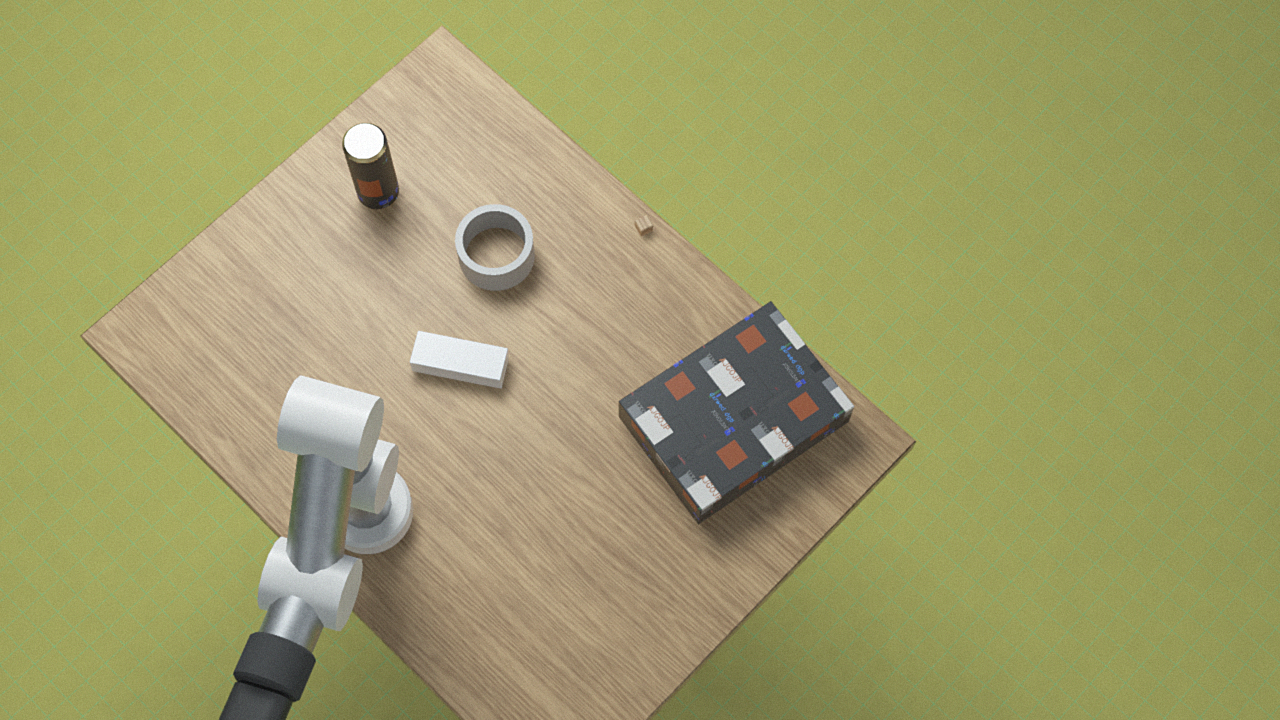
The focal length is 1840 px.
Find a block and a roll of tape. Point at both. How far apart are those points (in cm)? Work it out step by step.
Block: pixel (459, 359), depth ~ 217.5 cm
Roll of tape: pixel (488, 221), depth ~ 225.0 cm
Gap across the image ~ 17.1 cm
Depth gap = 225.0 - 217.5 = 7.5 cm
Straight-line distance = sqrt(gap across the image**2 + depth gap**2) = sqrt(17.1**2 + 7.5**2) = 18.7 cm
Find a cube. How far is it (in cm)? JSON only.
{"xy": [643, 225], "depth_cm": 225.3}
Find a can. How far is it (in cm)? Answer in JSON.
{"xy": [371, 165], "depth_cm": 216.4}
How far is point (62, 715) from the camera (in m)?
2.88
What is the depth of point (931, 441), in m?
3.06
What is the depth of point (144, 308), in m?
2.23
